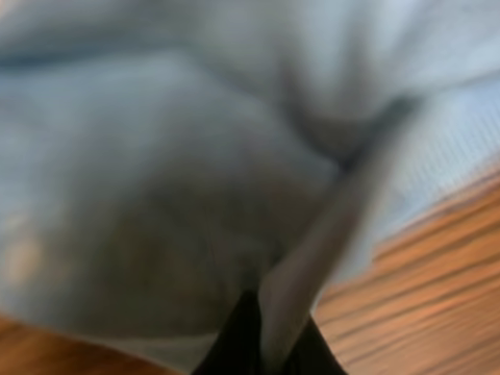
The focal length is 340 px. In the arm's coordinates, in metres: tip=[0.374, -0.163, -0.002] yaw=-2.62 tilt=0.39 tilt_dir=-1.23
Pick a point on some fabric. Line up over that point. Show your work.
Fabric: pixel (157, 123)
Going straight down, the gripper lands at: (268, 297)
Gap right in the picture ≈ -0.032 m
Gap up in the picture ≈ 0.052 m
Picture right, in the arm's axes = (cos(yaw), sin(yaw)) = (cos(-2.62), sin(-2.62)) = (-0.867, -0.498)
Picture up, in the arm's axes = (-sin(yaw), cos(yaw)) = (0.498, -0.867)
Move = gap right * picture right + gap up * picture up = -0.032 * (-0.867, -0.498) + 0.052 * (0.498, -0.867) = (0.054, -0.029) m
Goal = tip + move = (0.374, -0.163) + (0.054, -0.029) = (0.428, -0.192) m
Distance to move = sqrt(0.054^2 + (-0.029)^2) = 0.061 m
Already lined up (within 0.02 m)? 0.061 >= 0.02, so no
